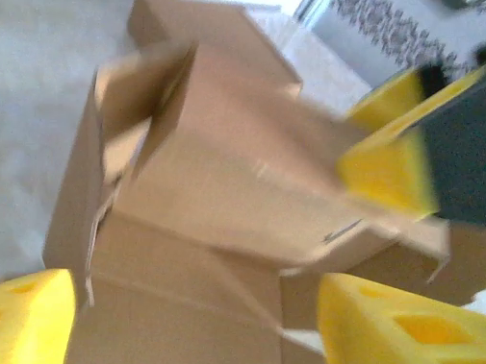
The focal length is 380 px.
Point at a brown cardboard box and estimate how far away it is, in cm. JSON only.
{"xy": [162, 17], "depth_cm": 39.3}
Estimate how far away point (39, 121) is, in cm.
30.2
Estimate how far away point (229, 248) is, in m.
0.292
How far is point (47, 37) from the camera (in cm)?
37.5
